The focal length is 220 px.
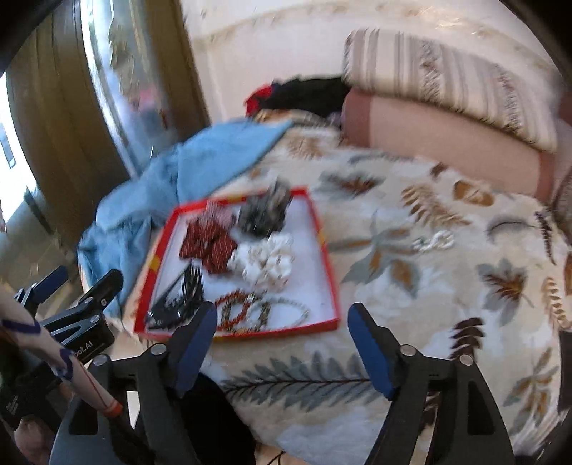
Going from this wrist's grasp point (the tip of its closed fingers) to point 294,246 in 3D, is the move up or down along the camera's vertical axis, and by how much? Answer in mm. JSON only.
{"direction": "up", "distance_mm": 37}

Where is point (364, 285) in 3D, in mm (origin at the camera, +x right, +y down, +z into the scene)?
(109, 52, 274)

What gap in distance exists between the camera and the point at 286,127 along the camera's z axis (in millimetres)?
647

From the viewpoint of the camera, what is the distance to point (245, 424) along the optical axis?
19.6cm

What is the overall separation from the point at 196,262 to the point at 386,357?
308 mm

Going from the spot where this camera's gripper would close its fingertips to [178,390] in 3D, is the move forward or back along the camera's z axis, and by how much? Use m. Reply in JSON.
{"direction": "back", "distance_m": 0.070}

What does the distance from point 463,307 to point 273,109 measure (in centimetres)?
87.0

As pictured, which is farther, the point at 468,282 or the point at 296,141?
the point at 296,141

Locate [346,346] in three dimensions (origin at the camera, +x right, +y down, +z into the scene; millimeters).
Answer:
(71, 111, 220)

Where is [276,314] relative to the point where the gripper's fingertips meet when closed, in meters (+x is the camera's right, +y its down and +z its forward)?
(-0.008, 0.045, 0.124)

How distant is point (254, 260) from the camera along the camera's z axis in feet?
0.866

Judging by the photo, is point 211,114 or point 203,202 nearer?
point 203,202

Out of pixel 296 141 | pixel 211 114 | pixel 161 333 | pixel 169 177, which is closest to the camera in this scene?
pixel 161 333

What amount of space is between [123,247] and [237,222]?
0.224 meters

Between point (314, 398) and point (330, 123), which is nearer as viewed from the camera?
point (314, 398)

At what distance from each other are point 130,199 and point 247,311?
1.369ft

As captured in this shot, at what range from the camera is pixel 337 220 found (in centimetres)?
36.4

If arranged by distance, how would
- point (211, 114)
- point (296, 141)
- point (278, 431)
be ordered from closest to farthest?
point (278, 431) → point (296, 141) → point (211, 114)

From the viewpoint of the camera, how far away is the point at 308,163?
1.717 feet

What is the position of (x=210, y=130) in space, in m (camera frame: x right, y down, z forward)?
(-0.270, -0.443, 0.717)

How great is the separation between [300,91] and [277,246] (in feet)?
2.448

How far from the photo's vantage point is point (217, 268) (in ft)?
0.924

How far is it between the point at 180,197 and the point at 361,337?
462 mm

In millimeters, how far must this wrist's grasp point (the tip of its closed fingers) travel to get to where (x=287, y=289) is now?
148

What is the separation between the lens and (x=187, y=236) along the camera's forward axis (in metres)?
0.298

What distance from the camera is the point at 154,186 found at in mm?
445

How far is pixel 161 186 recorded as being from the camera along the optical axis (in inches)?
17.82
